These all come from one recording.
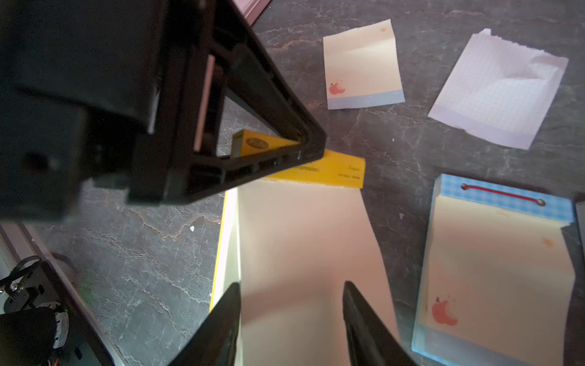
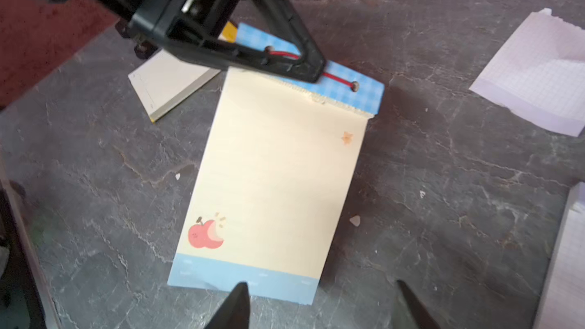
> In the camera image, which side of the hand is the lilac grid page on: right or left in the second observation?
Right.
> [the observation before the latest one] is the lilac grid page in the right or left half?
Right.
